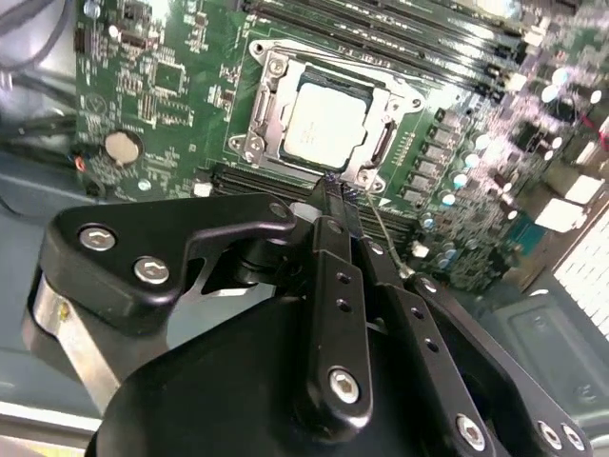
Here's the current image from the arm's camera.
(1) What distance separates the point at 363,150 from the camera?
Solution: About 0.225 meters from the camera.
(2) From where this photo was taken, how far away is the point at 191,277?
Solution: About 0.095 meters.
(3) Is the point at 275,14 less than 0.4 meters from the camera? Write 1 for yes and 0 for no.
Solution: 1
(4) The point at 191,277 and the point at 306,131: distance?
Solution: About 0.145 meters.
